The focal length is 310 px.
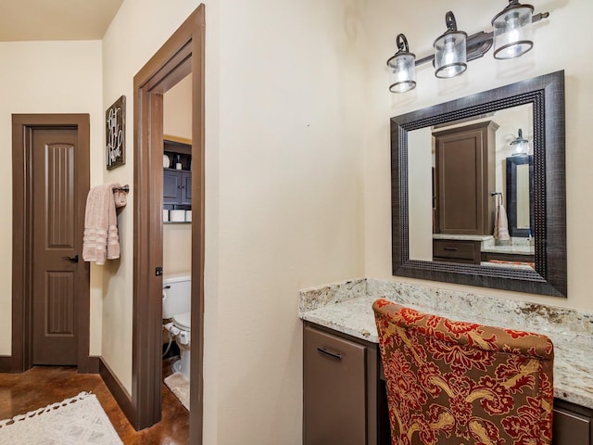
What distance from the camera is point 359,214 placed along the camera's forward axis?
178 centimetres

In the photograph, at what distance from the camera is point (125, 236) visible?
206 cm

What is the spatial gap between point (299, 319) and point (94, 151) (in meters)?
2.29

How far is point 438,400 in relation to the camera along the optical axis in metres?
0.85

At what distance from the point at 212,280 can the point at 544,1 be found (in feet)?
5.51

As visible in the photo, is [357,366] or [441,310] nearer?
[357,366]

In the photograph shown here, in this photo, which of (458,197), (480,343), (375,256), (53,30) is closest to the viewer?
(480,343)

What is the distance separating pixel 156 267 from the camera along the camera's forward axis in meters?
1.86

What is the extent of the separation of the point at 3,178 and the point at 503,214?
3.54m

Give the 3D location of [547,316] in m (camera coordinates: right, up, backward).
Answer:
(0.96, -0.36, -1.19)

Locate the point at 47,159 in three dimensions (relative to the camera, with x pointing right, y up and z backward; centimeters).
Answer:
(-214, 54, -270)

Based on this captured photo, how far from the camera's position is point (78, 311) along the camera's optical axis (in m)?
2.61

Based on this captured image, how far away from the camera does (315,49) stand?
153 cm

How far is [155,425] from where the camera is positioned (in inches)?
73.6

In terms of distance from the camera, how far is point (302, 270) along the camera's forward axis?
1.47 m

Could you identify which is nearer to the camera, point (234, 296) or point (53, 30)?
point (234, 296)

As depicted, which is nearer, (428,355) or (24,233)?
(428,355)

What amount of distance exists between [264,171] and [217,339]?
0.69 m

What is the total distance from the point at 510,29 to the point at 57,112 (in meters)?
3.14

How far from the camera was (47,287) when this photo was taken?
268 centimetres

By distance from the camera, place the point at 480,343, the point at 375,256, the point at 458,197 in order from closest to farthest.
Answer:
the point at 480,343, the point at 458,197, the point at 375,256

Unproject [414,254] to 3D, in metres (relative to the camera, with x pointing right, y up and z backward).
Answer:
(0.61, -0.16, -1.61)

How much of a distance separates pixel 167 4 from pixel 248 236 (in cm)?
125
